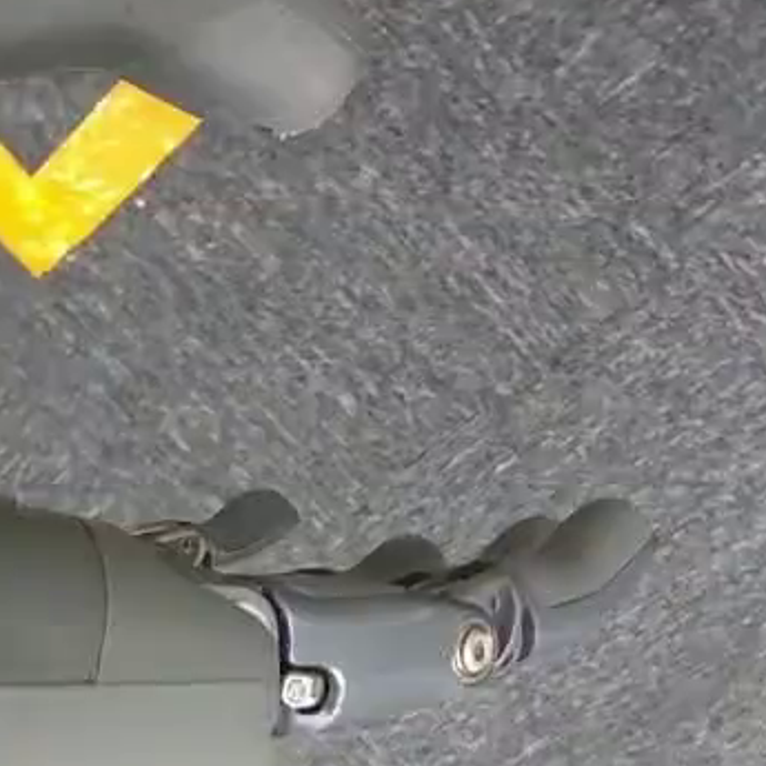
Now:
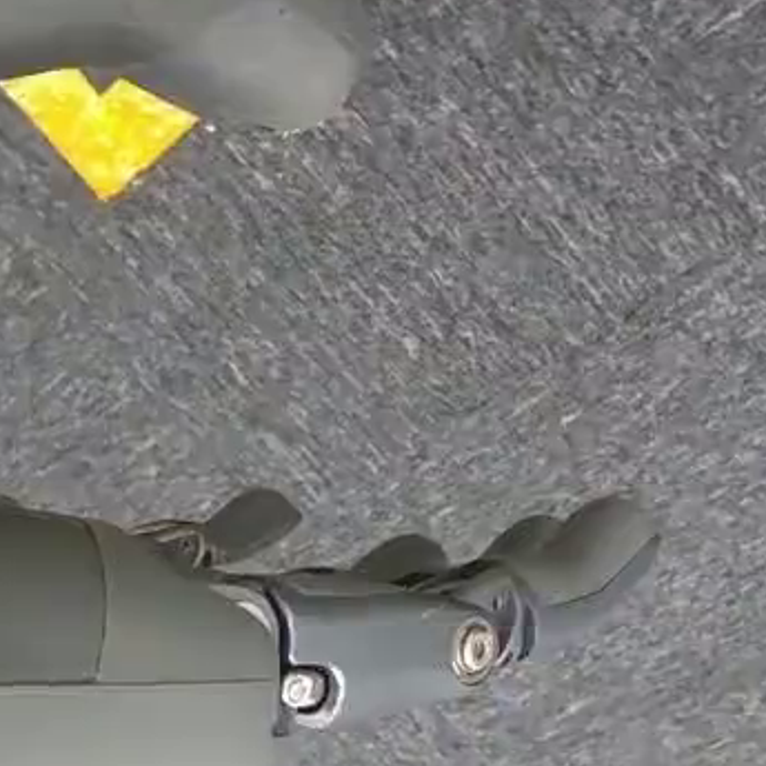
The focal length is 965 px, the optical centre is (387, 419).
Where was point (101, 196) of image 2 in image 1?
[34, 273]
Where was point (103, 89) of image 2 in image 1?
[33, 170]
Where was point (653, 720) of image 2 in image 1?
[607, 755]
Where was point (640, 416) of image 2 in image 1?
[572, 458]
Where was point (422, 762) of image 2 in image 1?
out of view
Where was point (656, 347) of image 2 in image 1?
[582, 392]
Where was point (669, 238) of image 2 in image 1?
[587, 288]
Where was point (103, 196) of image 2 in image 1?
[36, 273]
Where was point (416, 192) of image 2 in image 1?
[342, 255]
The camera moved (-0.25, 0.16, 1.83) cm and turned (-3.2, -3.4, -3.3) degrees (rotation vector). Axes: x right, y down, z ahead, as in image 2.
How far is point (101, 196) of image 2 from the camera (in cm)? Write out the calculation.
Same point in image 1: (34, 273)
Lens distortion: small
Corrected for the turn = (34, 273) rotated by (3.2, 3.4, 3.3) degrees = (105, 202)
Shift in y = 202 − 196 = 6 px, too small to triangulate
Depth by eye ≈ 69.7 cm
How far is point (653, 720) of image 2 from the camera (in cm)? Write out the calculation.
Same point in image 1: (607, 755)
Lens distortion: small
Corrected for the turn = (607, 755) rotated by (3.2, 3.4, 3.3) degrees = (645, 714)
Shift in x = 645 − 653 = -8 px, too small to triangulate
Depth by eye ≈ 84.3 cm
